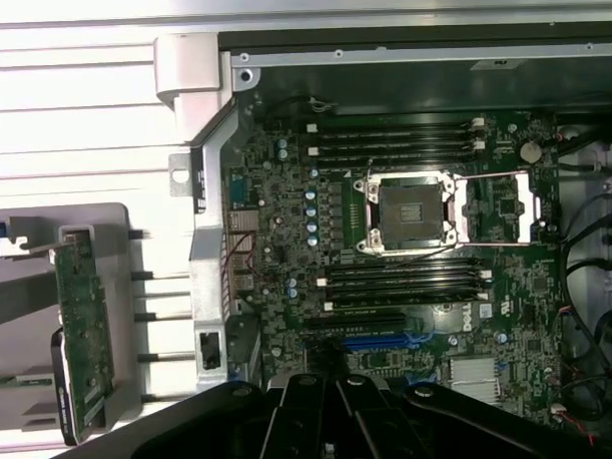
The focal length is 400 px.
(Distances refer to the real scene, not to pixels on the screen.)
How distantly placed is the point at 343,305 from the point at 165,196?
0.637 feet

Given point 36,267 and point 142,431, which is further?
point 36,267

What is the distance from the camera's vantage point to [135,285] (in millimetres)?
376

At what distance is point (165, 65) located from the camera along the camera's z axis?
0.206 m

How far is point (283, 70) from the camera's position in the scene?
0.706ft

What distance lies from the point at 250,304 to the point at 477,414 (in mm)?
283

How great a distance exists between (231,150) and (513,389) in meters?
0.336

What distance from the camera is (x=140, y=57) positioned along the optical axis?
36.8 centimetres

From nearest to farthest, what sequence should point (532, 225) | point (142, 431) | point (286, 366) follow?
1. point (142, 431)
2. point (532, 225)
3. point (286, 366)

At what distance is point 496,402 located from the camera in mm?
366

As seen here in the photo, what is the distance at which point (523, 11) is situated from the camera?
36.6 cm

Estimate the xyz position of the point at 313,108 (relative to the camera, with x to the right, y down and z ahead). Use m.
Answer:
(0.006, -0.101, 0.329)

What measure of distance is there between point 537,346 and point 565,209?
132 millimetres

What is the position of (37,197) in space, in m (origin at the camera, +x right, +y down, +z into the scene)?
(-0.256, -0.030, 0.372)

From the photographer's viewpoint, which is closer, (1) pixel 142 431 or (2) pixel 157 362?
(1) pixel 142 431

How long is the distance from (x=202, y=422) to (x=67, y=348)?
0.861ft

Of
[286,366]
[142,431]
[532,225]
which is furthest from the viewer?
[286,366]

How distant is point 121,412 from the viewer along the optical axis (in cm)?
35.5

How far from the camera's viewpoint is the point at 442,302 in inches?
13.97

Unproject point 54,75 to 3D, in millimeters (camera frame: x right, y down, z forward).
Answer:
(-237, -145, 367)

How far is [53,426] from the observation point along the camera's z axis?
1.139ft

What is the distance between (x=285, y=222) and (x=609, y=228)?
313mm

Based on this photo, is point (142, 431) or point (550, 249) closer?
point (142, 431)
